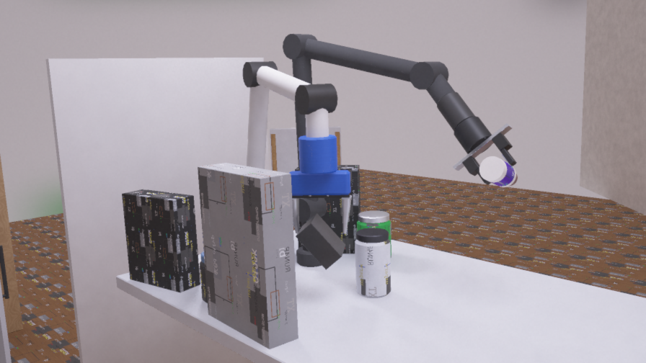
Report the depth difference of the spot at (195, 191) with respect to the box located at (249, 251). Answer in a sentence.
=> The spot at (195, 191) sits deeper in the scene than the box located at (249, 251), by 81.2cm.
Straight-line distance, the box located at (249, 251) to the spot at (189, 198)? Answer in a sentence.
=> The box located at (249, 251) and the spot at (189, 198) are 32.7cm apart.
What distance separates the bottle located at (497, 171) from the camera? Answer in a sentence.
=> From the lens, the bottle located at (497, 171) is about 103.5cm away.
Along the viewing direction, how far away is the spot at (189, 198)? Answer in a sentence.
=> The distance between the lens and the spot at (189, 198) is 124.9cm.
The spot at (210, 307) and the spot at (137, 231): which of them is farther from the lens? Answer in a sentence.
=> Between the spot at (210, 307) and the spot at (137, 231), the one lying at greater depth is the spot at (137, 231).
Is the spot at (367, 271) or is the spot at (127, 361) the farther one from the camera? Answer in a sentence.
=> Given the spot at (367, 271) and the spot at (127, 361), the farther one from the lens is the spot at (127, 361).
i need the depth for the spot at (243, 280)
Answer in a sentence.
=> From where the picture was taken, the spot at (243, 280) is about 100.4cm away.
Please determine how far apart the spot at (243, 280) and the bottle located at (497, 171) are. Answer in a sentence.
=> distance from the spot at (243, 280) to the bottle located at (497, 171) is roughly 47.6cm
